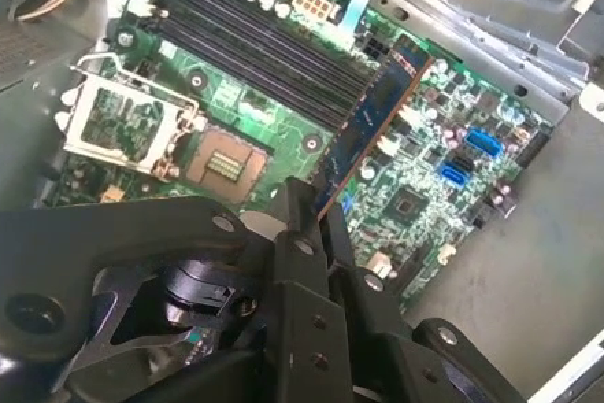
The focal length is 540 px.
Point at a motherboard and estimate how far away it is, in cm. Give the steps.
Pixel: (229, 80)
Endpoints: (111, 45), (463, 238)
Apparent span = √((463 − 111)² + (238 − 45)²) = 401 px
True span ≈ 24.1 cm
Depth = focal length × true span ÷ apparent span = 540 × 24.1 ÷ 401 = 32.5 cm
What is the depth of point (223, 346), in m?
0.110
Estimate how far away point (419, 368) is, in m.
0.090
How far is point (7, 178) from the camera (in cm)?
26.8
